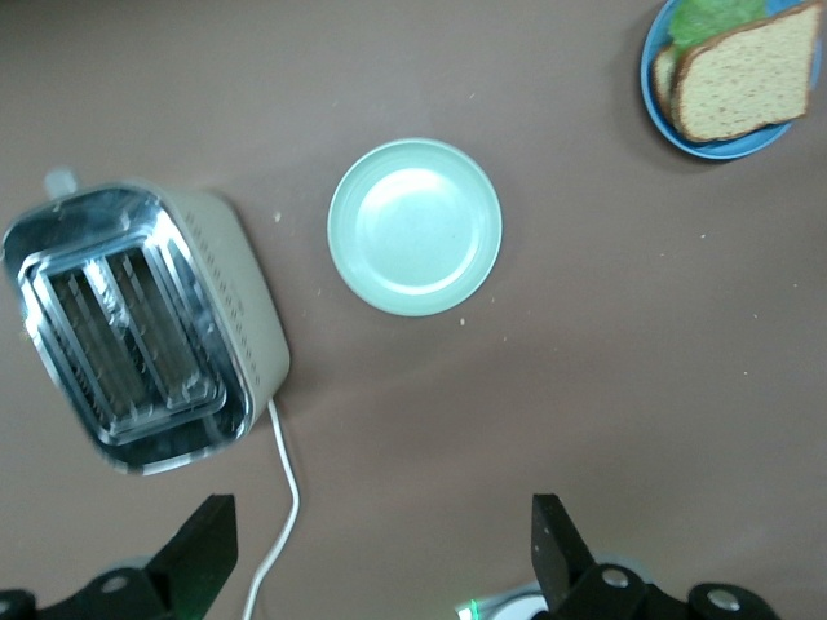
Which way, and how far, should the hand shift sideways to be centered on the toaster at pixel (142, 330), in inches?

9.0 to the left

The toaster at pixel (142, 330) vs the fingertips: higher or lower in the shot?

higher

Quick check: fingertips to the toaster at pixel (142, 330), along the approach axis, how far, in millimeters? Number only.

268

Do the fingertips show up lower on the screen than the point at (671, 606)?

no

